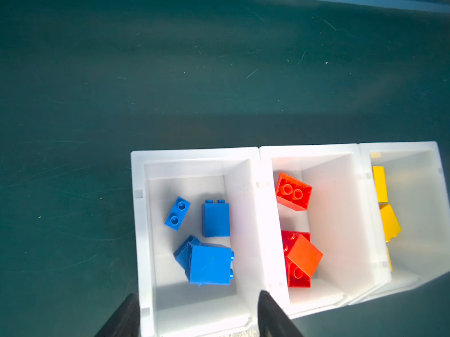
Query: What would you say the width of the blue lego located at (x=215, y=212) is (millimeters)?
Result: 34 millimeters
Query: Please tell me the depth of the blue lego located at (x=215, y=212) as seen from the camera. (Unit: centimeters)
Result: 23.5 centimeters
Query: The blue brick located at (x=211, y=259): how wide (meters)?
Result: 0.038 meters
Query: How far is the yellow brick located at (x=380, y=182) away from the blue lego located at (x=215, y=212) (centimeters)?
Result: 23.9 centimeters
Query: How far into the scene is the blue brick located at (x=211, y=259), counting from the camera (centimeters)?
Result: 18.0 centimeters
